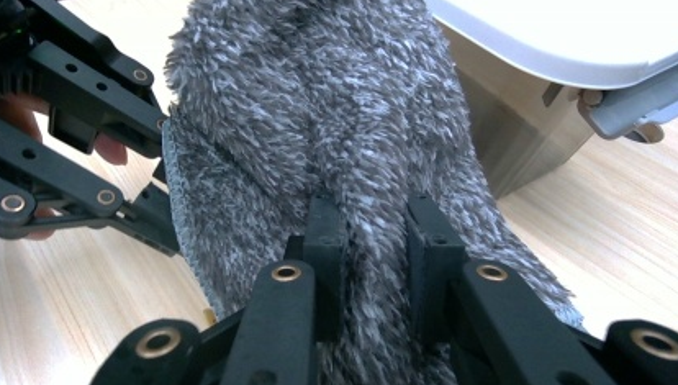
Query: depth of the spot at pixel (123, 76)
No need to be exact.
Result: around 14 centimeters
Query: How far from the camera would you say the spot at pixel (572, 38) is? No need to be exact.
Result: around 15 centimeters
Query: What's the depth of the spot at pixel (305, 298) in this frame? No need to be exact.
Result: around 6 centimeters
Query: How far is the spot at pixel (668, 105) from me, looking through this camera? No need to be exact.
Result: around 16 centimeters
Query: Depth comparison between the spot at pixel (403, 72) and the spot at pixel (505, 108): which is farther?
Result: the spot at pixel (505, 108)
